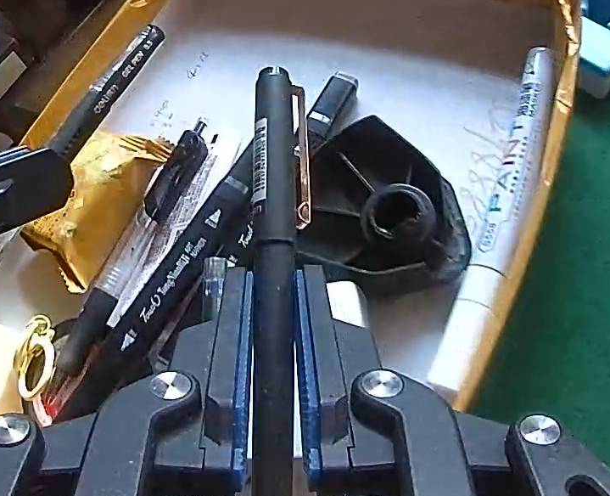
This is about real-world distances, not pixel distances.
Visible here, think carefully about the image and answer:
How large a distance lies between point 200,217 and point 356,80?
0.302 feet

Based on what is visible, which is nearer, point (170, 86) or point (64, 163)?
point (64, 163)

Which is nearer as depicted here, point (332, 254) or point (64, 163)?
point (64, 163)

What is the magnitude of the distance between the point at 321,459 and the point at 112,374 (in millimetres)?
118

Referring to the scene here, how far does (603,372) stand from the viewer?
0.561 ft

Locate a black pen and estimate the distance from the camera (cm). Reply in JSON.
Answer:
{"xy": [275, 173], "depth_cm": 13.3}

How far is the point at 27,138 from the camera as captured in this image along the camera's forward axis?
0.762 ft

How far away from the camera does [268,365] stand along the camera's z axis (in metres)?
0.110

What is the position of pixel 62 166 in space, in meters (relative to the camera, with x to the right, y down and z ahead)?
(-0.072, -0.022, 0.142)

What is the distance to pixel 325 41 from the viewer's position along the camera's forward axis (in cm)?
24.8

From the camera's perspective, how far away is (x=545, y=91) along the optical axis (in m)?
0.185

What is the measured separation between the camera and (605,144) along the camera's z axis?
212 millimetres

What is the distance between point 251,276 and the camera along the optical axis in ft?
0.389

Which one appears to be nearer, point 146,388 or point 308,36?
point 146,388

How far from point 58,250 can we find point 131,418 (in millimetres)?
164

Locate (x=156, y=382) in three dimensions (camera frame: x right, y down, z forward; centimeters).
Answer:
(-2.4, 2.3, 8.3)

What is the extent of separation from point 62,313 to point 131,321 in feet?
0.239

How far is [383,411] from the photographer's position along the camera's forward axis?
0.081m
